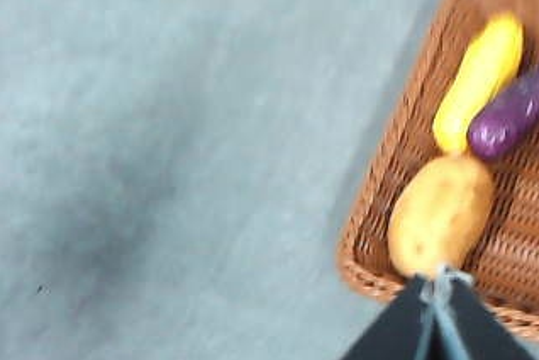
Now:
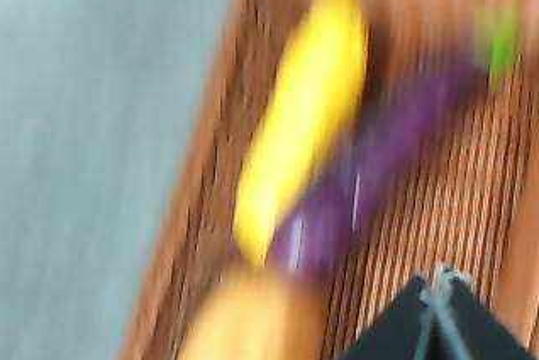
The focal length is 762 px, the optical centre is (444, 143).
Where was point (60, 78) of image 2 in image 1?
[292, 74]
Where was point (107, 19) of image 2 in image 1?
[329, 40]
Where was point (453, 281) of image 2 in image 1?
on the gripper
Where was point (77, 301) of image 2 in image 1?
[295, 210]
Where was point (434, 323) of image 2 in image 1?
on the gripper
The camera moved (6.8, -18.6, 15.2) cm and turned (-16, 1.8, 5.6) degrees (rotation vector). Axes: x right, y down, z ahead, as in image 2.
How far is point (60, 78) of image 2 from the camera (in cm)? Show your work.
In image 1: (292, 74)
Lens distortion: small
With the camera's turn undone = (292, 74) rotated by (16, -1.8, -5.6) degrees = (239, -135)
Parallax in y = -135 - 78 = -213 px
Pixels from centre = -135 - 143 = -278 px
Depth = (focal length * move down - pixels from centre * move ahead) / parallax = (762 * (-18.6) - (-278) * 15.2) / (-213) = (-14173.2 - (-4225.6)) / (-213) = -9947.6 / (-213) = 46.7 cm
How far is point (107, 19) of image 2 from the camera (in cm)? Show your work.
In image 1: (329, 40)
Lens distortion: small
With the camera's turn undone = (329, 40) rotated by (16, -1.8, -5.6) degrees = (273, -178)
Parallax in y = -178 - 19 = -197 px
Pixels from centre = -178 - 143 = -321 px
Depth = (focal length * move down - pixels from centre * move ahead) / parallax = (762 * (-18.6) - (-321) * 15.2) / (-197) = (-14173.2 - (-4879.2)) / (-197) = -9294 / (-197) = 47.2 cm
